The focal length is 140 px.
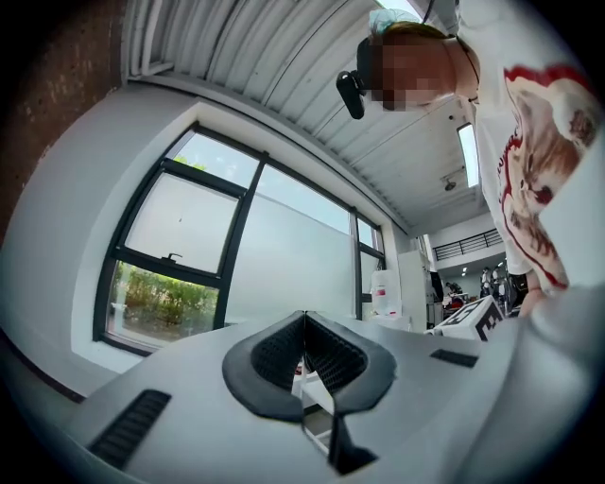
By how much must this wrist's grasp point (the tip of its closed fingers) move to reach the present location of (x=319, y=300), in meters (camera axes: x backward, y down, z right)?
(-1.447, 0.640, 0.162)

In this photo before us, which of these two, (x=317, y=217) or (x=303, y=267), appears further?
(x=317, y=217)

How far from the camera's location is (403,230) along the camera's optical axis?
330.6 centimetres

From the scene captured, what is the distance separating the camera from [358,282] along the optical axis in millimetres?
1953

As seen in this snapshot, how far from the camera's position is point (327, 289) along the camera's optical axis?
1.675m

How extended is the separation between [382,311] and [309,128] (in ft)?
7.746

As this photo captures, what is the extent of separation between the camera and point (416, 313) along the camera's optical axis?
5.870ft

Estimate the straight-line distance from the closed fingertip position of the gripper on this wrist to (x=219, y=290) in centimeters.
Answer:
109.1

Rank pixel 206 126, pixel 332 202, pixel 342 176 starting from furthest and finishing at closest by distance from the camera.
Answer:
pixel 332 202, pixel 342 176, pixel 206 126

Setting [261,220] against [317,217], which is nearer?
[261,220]

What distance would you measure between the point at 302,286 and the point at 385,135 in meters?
2.235

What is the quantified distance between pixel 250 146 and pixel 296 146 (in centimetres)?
57.5

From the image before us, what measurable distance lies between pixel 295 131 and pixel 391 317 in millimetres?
2326

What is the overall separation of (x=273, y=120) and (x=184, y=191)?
1.222 m

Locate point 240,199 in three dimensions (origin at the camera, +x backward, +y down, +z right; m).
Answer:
(-1.297, -0.390, -0.621)

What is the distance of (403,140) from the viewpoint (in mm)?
1525

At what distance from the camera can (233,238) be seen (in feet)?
3.690

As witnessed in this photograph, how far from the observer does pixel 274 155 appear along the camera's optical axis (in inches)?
66.08

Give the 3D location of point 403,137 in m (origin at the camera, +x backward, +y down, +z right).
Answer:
(-1.489, -1.422, 1.371)

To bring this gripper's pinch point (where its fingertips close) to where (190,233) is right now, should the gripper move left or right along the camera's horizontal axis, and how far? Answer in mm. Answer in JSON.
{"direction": "left", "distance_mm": 914}

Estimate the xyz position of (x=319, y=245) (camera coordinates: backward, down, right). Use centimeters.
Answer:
(-181.9, 7.1, 20.2)

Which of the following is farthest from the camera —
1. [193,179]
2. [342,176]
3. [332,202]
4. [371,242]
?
[371,242]

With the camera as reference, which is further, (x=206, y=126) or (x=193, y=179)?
(x=206, y=126)

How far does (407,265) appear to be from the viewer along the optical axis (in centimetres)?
221.1

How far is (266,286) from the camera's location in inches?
49.38

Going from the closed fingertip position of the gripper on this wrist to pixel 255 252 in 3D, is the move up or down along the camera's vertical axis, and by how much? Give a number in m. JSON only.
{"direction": "down", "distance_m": 0.069}

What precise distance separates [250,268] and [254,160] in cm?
131.0
